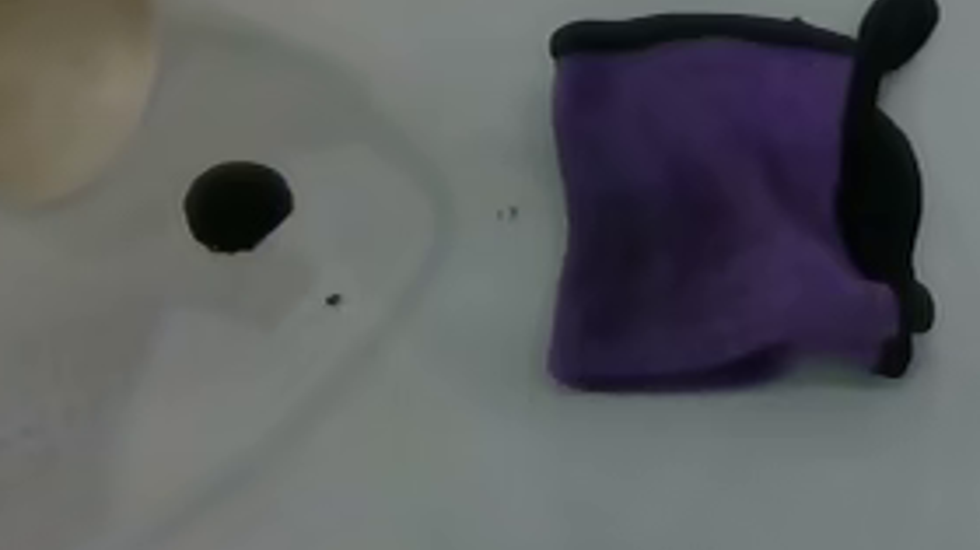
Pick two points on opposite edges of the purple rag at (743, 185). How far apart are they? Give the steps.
Physical span ≈ 9.7 cm
Edge pixels: (565, 185), (918, 185)
Span in pixels = 918 − 565 = 353 px
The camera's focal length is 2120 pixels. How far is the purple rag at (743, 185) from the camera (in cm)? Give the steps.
Distance from the camera = focal length × physical span ÷ span in pixels = 2120 × 9.7 ÷ 353 = 58.3 cm
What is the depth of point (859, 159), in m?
0.58
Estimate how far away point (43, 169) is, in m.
0.61
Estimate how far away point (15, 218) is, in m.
0.60
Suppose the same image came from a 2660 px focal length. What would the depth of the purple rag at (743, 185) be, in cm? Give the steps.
Distance from the camera = focal length × physical span ÷ span in pixels = 2660 × 9.7 ÷ 353 = 73.1 cm
